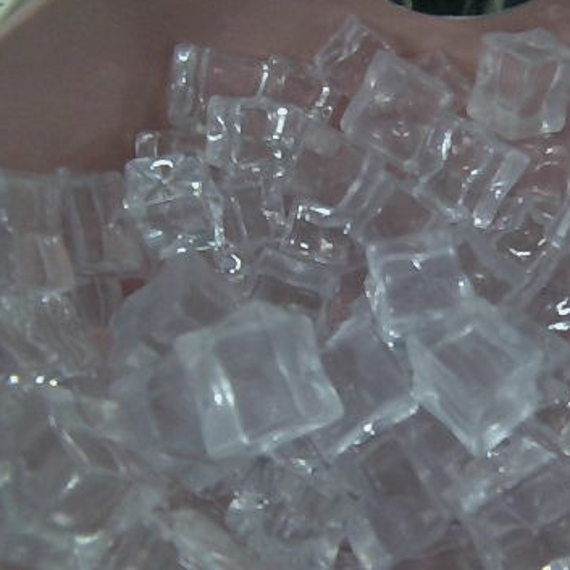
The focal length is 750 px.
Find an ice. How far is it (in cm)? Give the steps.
Position in the image: (528, 71)
Edge pixels: (510, 137), (538, 27)
Size in pixels = sqrt((538 - 510)^2 + (137 - 27)^2) = 114 px
True size ≈ 3.1 cm
Depth = focal length * true size / size in pixels = 750 * 3.1 / 114 = 20.4 cm
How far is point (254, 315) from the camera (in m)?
0.145
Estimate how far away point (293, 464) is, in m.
0.147
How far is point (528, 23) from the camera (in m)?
0.210
